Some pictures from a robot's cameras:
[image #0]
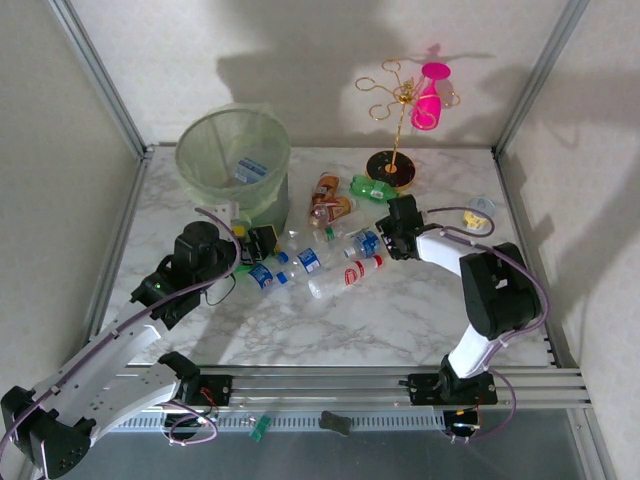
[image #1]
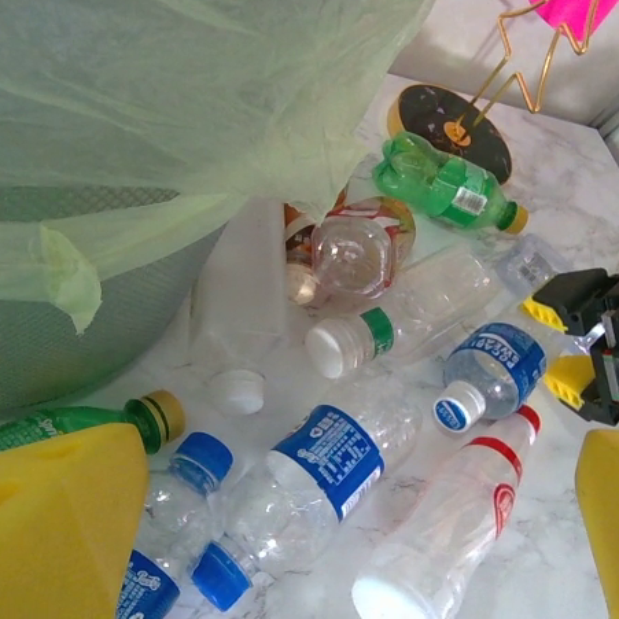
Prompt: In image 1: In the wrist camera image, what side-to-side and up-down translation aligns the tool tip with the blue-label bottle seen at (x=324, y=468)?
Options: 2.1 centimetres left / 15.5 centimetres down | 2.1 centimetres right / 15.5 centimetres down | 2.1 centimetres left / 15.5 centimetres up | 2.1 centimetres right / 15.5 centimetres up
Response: 2.1 centimetres left / 15.5 centimetres down

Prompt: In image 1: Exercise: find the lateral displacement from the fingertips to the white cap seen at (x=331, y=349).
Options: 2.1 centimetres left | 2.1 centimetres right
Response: 2.1 centimetres left

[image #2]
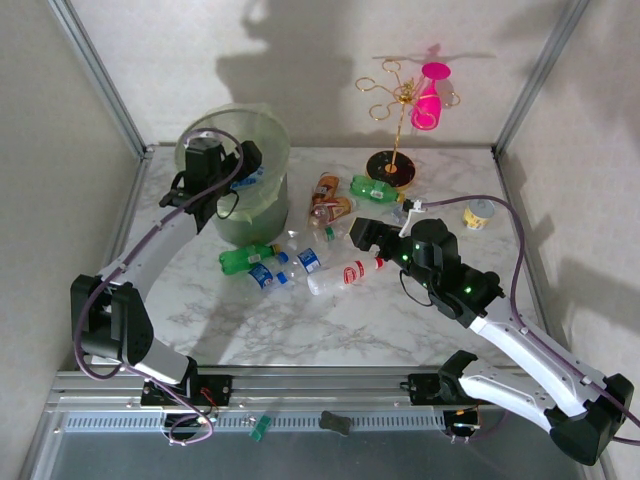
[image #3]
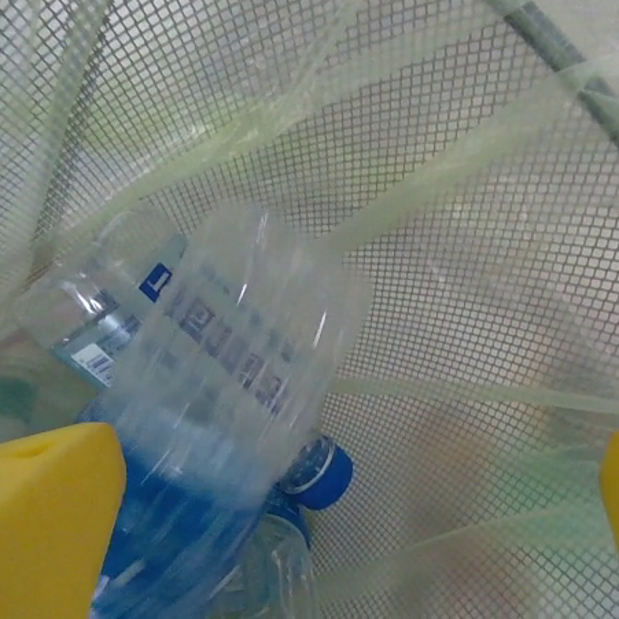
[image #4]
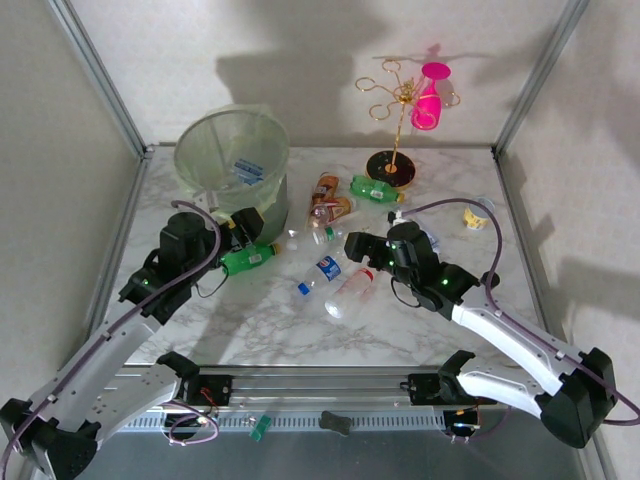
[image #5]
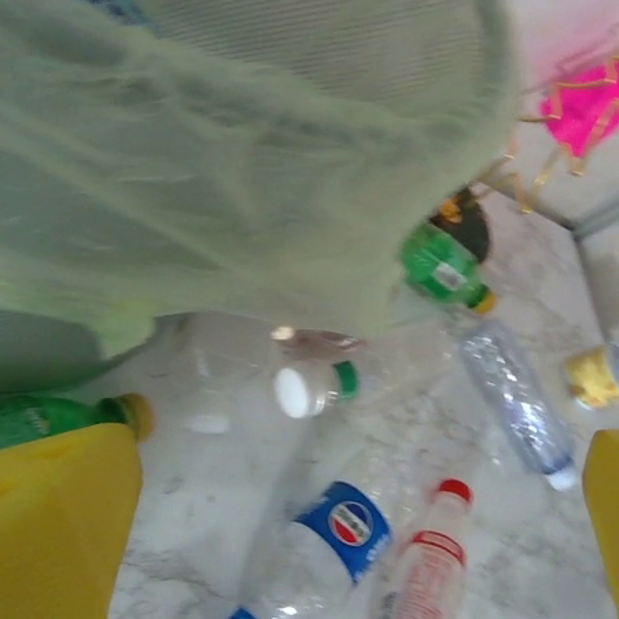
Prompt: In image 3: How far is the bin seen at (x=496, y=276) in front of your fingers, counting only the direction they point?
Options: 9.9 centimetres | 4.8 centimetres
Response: 9.9 centimetres

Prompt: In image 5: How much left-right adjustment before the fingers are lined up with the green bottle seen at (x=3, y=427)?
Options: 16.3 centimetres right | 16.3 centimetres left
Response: 16.3 centimetres left

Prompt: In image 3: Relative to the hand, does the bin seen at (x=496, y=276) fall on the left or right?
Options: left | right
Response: right

